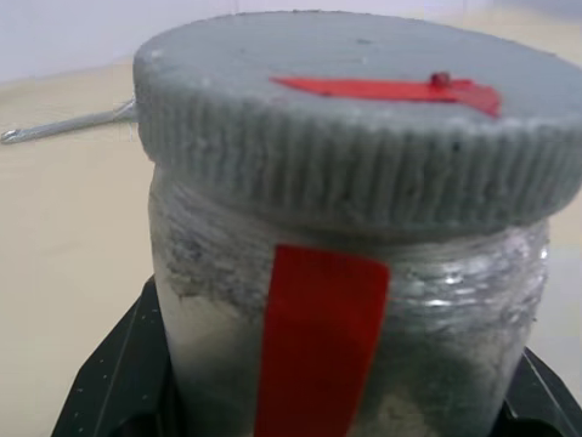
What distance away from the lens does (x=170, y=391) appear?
0.060 metres

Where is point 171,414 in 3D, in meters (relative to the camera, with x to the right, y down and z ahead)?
(-0.015, 0.025, 0.060)

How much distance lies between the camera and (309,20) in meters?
0.074

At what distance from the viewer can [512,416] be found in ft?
0.194

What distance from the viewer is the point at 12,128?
0.365 meters

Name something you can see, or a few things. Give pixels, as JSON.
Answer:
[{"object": "lid", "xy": [373, 111]}]

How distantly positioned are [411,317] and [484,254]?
1.1 centimetres

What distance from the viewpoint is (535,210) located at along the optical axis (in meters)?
0.053

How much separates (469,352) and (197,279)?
0.032 m

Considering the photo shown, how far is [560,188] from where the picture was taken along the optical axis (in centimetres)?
5.3

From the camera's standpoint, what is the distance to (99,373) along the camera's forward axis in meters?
0.061

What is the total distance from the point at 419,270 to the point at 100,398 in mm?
42

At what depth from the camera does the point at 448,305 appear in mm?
54

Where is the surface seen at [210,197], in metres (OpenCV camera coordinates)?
(-0.009, -0.002, 0.053)

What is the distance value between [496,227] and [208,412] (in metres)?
0.041
